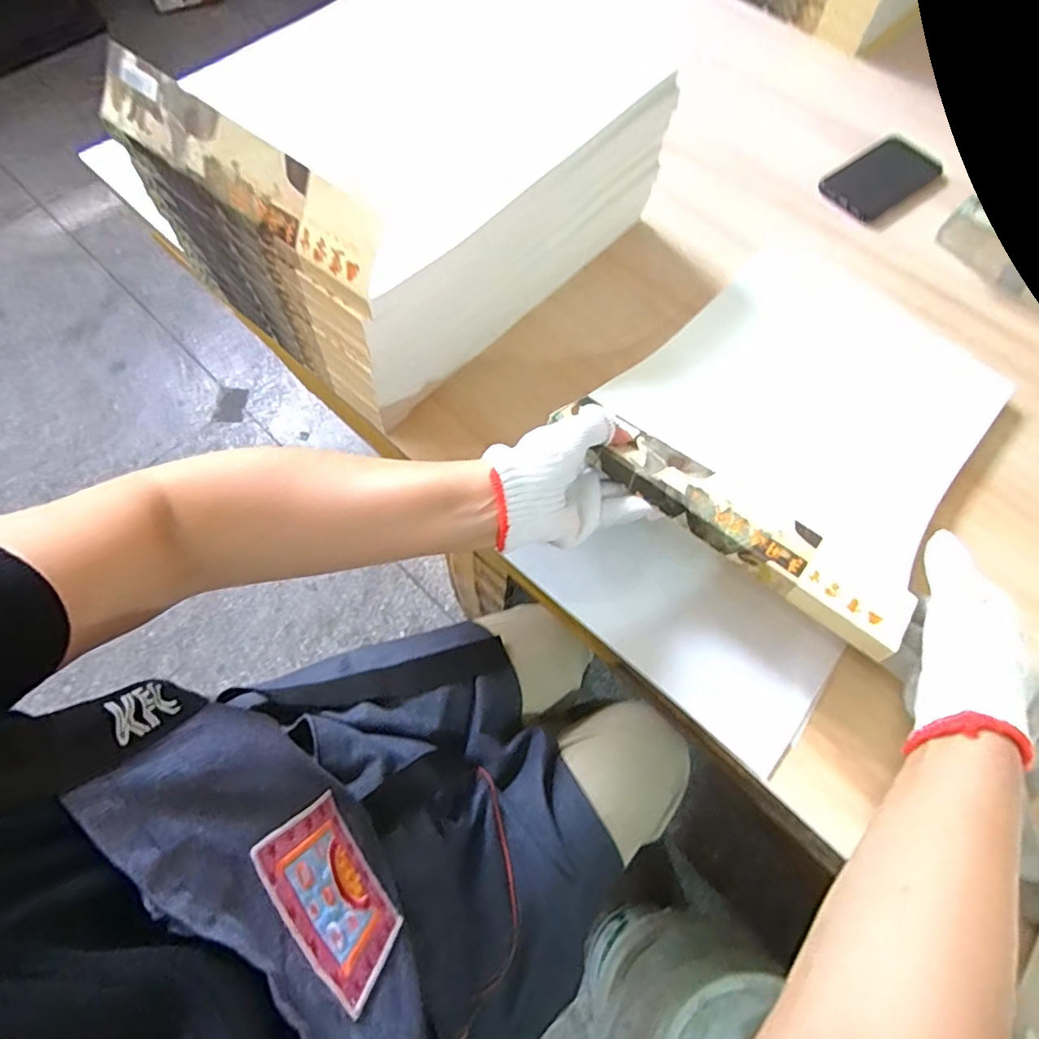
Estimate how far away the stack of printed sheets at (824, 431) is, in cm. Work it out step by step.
Opposite edges: (582, 399), (907, 629)
Physical span across the view ≈ 33.8 cm
Apparent span = √((907 − 582)² + (629 − 399)²) = 398 px
Focal length ≈ 560 px
Depth = focal length × physical span ÷ apparent span = 560 × 33.8 ÷ 398 = 47.6 cm
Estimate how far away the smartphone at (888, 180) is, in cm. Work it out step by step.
Opposite edges: (838, 207), (923, 152)
Physical span across the view ≈ 11.7 cm
Apparent span = √((923 − 838)² + (207 − 152)²) = 101 px
Depth = focal length × physical span ÷ apparent span = 560 × 11.7 ÷ 101 = 64.9 cm
